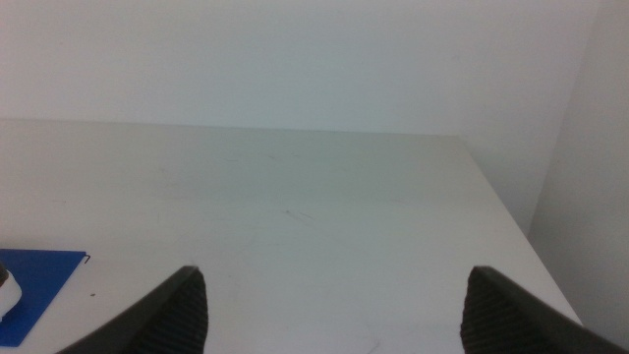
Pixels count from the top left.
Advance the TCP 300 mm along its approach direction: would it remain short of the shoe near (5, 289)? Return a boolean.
false
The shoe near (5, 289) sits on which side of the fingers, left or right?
Left, that's it.
